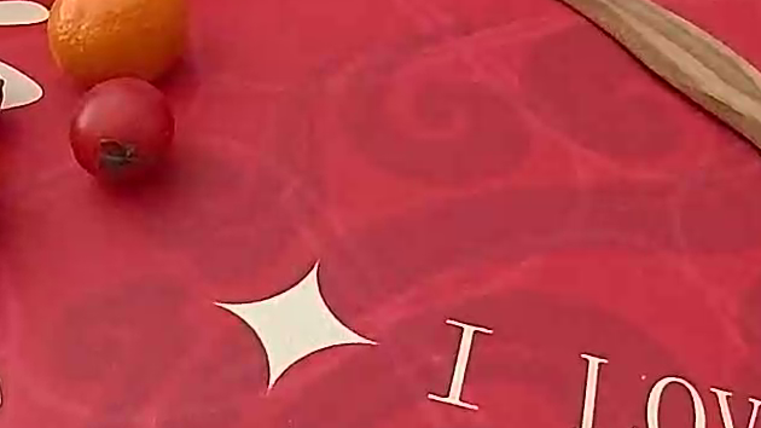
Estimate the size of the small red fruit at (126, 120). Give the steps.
Physical size: about 2.3 cm
Endpoints: (99, 178), (146, 82)
Size in the image = sqrt((146 - 99)^2 + (178 - 82)^2) = 107 px
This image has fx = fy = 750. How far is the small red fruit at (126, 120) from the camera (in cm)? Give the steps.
Depth = focal length * physical size / size in the image = 750 * 2.3 / 107 = 16.1 cm
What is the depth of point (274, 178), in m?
0.17
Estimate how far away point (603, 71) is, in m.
0.19
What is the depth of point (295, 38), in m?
0.20
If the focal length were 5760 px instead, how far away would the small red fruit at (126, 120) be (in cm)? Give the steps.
Depth = focal length * physical size / size in the image = 5760 * 2.3 / 107 = 123.8 cm
